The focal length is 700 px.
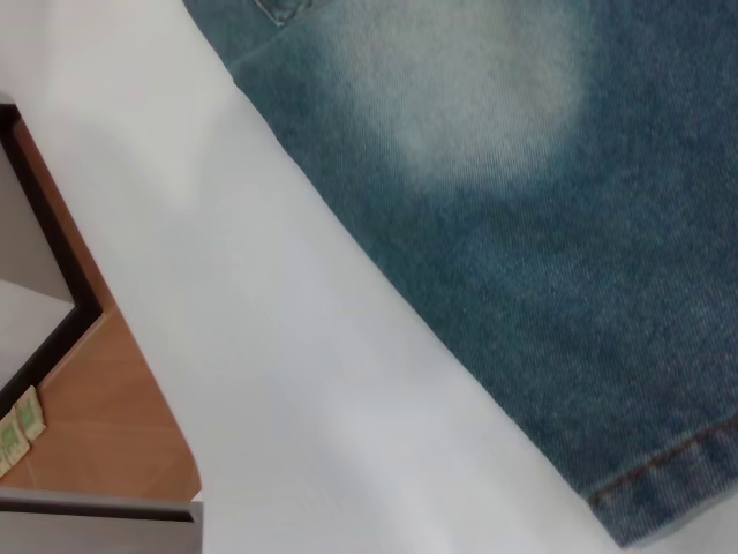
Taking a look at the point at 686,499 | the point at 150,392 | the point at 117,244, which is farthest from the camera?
the point at 150,392

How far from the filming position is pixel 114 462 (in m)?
1.205

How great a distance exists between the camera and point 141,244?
316mm

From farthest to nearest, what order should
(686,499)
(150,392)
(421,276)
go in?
(150,392), (421,276), (686,499)

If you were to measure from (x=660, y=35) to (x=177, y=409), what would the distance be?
0.219 m

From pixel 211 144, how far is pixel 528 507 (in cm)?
20.6

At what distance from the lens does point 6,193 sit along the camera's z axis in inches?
55.00

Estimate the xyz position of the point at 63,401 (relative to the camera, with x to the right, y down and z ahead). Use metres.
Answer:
(-0.581, 0.227, 1.309)

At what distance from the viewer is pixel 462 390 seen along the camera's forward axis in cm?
22.0

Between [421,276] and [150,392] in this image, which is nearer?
[421,276]

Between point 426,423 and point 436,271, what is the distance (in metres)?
0.051

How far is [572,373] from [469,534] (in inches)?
2.19

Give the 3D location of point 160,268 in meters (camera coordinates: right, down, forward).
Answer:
(-0.094, -0.005, 0.305)

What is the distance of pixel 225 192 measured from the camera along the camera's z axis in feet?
0.986

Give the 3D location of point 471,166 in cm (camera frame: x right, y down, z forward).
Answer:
(3.3, -3.9, 24.3)

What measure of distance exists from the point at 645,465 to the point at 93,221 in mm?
267

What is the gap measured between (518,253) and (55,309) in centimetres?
124.0

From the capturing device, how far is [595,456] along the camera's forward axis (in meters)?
0.194

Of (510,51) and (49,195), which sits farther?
(49,195)

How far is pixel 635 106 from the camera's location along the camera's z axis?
22.2 centimetres

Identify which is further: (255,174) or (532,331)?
(255,174)

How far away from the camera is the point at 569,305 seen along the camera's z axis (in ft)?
0.693

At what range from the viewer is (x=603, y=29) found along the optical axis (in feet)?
0.776
